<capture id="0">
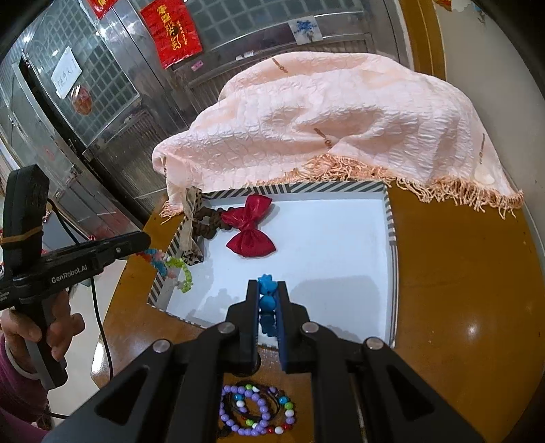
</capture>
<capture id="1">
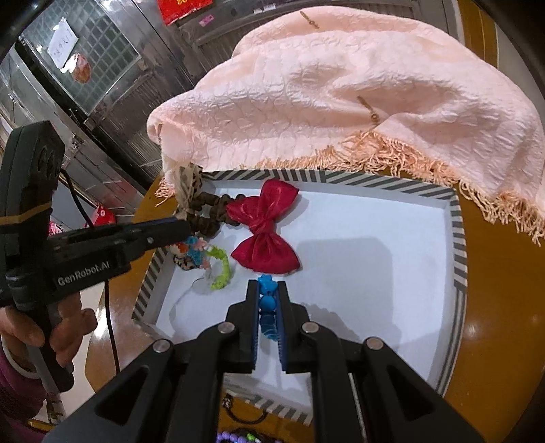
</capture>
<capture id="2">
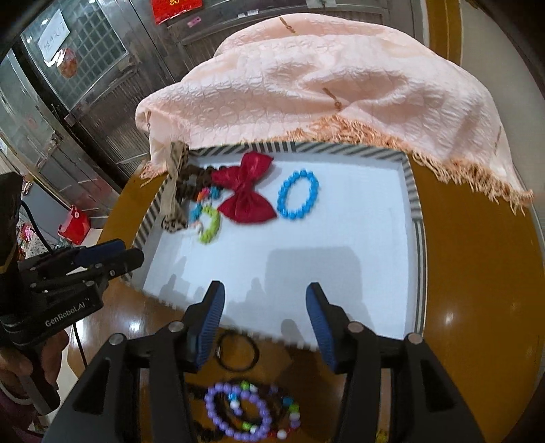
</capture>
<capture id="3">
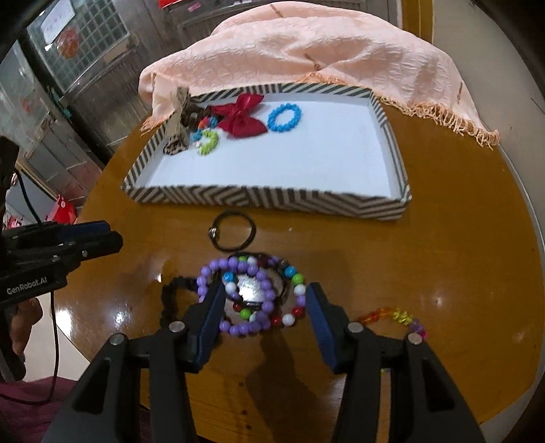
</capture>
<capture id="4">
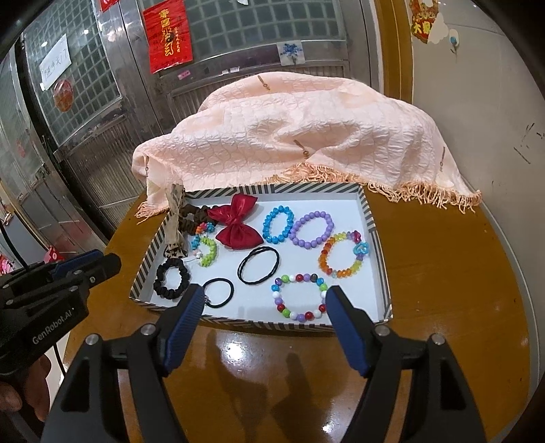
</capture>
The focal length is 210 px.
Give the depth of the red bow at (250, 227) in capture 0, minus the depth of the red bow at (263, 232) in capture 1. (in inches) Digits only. 4
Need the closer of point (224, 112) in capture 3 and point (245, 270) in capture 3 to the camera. point (245, 270) in capture 3
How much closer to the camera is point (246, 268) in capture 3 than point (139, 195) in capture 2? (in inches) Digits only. 7
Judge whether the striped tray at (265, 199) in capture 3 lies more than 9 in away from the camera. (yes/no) No
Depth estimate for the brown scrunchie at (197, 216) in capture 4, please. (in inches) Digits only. 14
